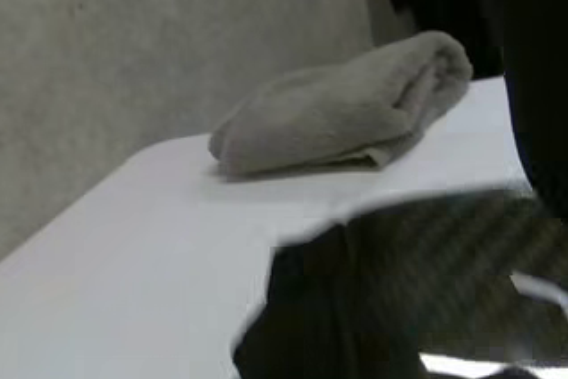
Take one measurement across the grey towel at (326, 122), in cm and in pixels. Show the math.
Actual size ~ 26.0 cm
Opposite edges: (214, 157), (470, 78)
Apparent size = sqrt((470 - 214)**2 + (157 - 78)**2) = 268 px
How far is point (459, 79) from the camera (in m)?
0.673
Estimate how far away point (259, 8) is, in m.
1.289
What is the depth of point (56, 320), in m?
0.577
